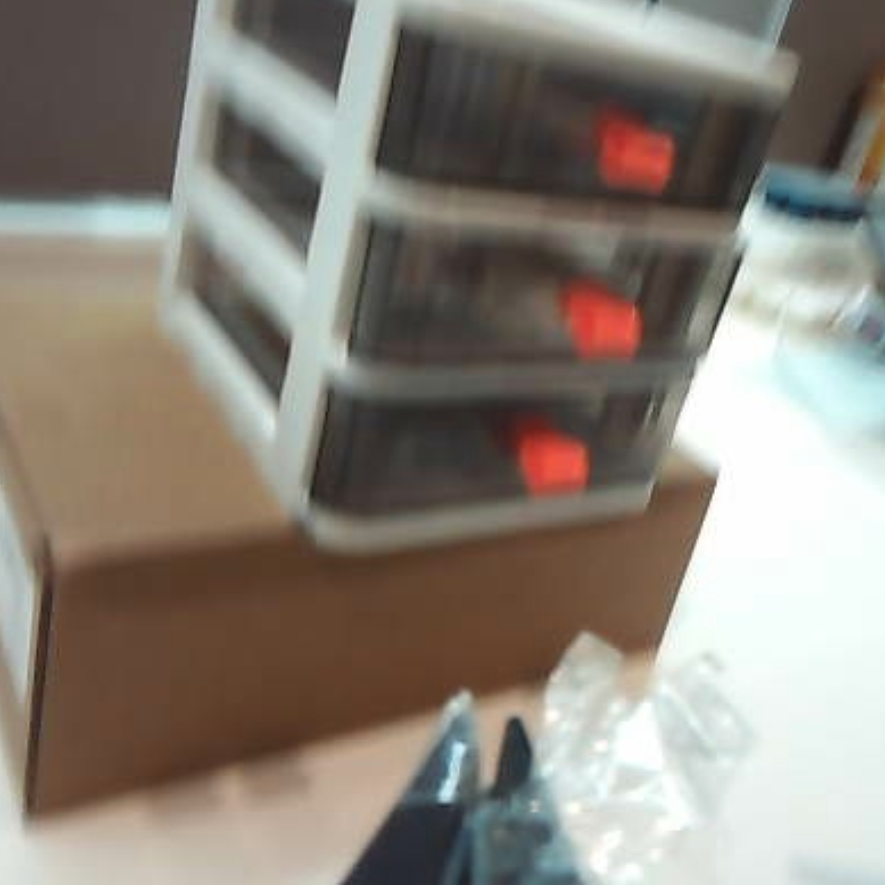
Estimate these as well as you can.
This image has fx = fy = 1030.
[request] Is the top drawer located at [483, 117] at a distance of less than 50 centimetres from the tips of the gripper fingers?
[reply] Yes.
